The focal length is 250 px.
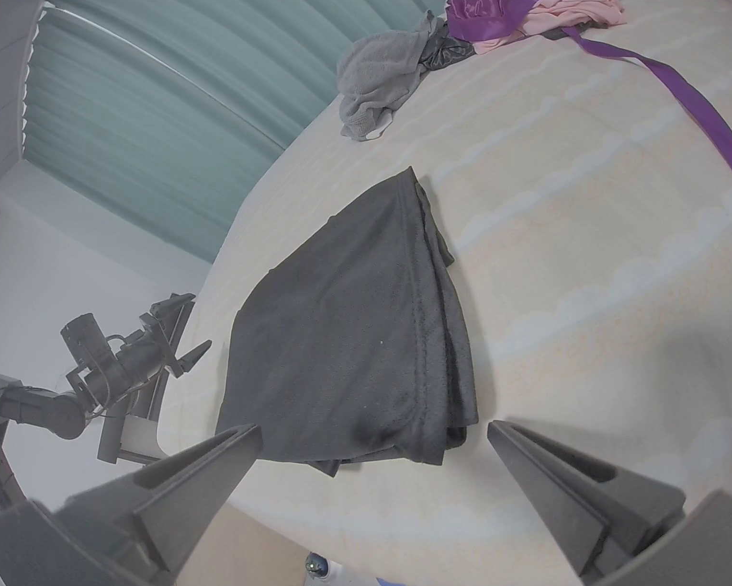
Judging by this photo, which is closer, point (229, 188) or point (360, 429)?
point (360, 429)

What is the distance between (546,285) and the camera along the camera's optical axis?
10.2 cm

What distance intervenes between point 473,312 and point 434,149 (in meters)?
0.177

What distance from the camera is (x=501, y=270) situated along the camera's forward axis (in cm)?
12.3

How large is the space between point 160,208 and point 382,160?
2.401m

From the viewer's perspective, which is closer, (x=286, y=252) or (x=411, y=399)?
(x=411, y=399)

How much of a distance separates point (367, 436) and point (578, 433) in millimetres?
99

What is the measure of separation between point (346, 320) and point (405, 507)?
0.385 feet

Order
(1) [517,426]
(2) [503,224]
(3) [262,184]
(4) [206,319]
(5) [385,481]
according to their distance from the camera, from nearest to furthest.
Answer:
1. (1) [517,426]
2. (5) [385,481]
3. (2) [503,224]
4. (4) [206,319]
5. (3) [262,184]

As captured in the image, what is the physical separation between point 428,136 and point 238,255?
607mm

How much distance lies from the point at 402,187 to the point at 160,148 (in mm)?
2106

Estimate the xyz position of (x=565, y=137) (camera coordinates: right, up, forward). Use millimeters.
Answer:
(133, 106, 123)

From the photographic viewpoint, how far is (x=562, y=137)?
0.125 m

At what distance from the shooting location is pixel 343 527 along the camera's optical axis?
113 mm

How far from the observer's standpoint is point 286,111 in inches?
50.53

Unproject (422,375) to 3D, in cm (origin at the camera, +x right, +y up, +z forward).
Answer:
(2.6, -3.8, 11.1)

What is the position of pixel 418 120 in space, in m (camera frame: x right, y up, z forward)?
(0.065, 0.216, 0.274)

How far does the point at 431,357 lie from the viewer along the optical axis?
112 mm

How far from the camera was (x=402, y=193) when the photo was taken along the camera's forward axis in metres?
0.181

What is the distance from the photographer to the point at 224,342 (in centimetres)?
41.3

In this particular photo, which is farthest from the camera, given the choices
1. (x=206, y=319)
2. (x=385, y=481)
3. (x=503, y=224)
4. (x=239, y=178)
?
(x=239, y=178)

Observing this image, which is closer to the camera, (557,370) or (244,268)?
(557,370)

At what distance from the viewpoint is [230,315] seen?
1.513ft
